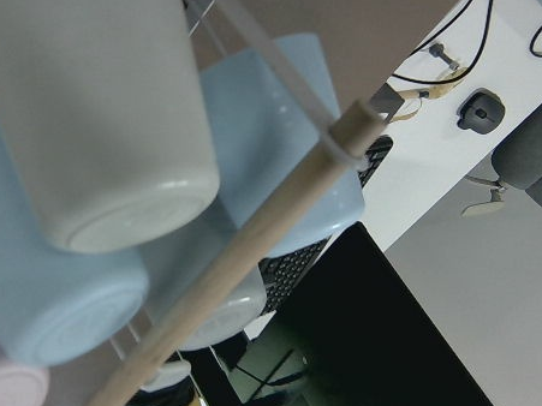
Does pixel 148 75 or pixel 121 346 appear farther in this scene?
pixel 121 346

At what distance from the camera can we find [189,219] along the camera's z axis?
7.36 inches

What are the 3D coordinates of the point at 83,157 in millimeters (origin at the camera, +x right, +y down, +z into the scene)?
(-51, -12, 148)

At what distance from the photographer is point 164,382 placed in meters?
0.310

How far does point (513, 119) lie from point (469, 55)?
1.111 feet

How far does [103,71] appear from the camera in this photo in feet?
0.504

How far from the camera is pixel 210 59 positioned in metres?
0.366

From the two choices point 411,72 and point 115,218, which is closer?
point 115,218

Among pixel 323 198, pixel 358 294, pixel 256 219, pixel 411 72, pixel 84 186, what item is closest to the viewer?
pixel 84 186

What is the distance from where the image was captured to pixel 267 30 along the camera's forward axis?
0.374 metres

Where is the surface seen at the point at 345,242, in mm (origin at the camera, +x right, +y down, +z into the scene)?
(85, 44, 642)

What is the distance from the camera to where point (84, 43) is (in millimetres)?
153

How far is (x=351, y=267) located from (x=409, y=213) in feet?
1.771

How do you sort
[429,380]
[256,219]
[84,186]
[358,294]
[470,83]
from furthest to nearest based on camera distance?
1. [470,83]
2. [358,294]
3. [429,380]
4. [256,219]
5. [84,186]

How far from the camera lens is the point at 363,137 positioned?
0.569ft

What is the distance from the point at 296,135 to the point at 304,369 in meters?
0.529

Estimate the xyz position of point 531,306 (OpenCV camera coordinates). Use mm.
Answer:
(1021, 406, 2263)

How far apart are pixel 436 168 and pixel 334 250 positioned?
1.517 feet

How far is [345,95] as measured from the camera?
48.9cm

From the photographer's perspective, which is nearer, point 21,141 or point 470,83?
point 21,141

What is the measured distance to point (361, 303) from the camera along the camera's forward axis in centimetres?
62.8

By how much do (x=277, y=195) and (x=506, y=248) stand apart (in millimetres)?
2352

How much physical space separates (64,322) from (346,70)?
339mm
